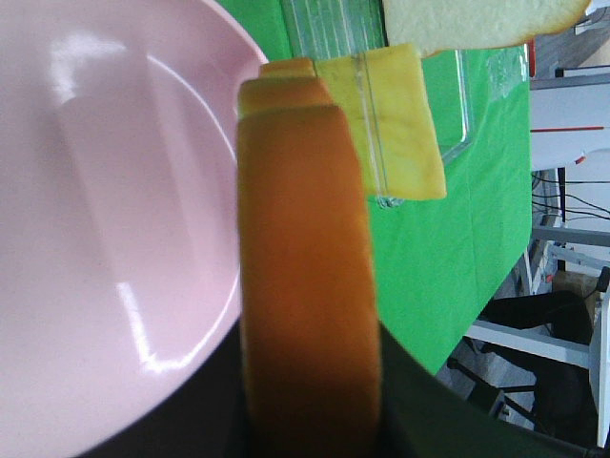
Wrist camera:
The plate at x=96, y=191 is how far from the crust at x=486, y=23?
Best guess: 24.8 cm.
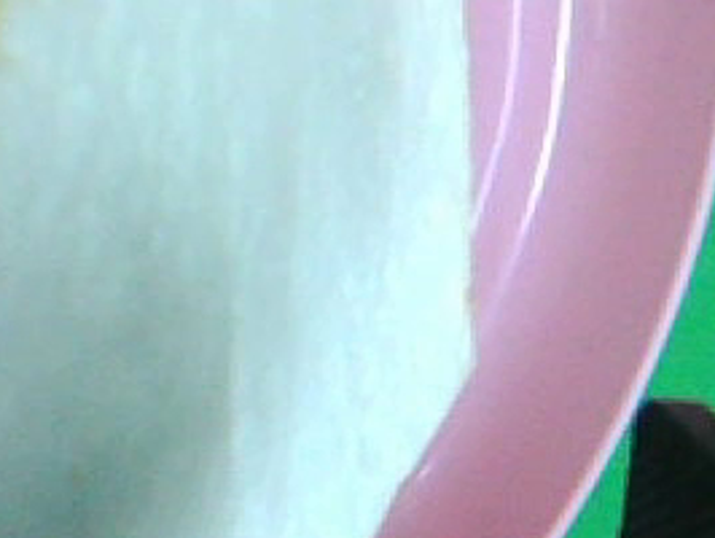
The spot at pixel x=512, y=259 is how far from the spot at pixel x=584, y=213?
Best guess: 1.4 cm.
